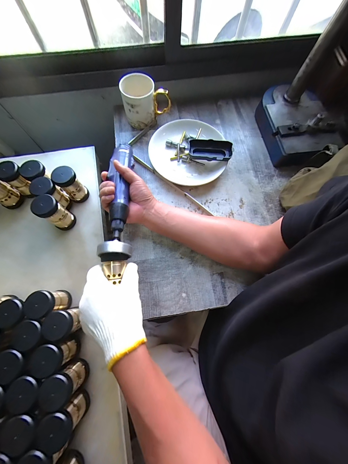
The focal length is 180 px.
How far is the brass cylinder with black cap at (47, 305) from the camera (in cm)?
33.3
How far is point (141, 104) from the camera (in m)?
0.441
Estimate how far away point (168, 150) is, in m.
0.453
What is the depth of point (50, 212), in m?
0.361
